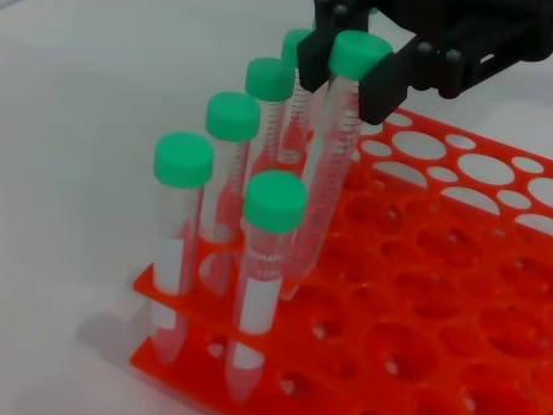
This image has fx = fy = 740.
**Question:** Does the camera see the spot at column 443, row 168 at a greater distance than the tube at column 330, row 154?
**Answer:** yep

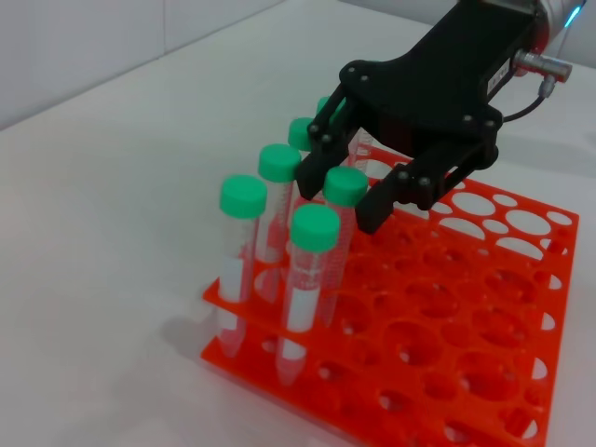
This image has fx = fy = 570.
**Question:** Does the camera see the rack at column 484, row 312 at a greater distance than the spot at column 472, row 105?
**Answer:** yep

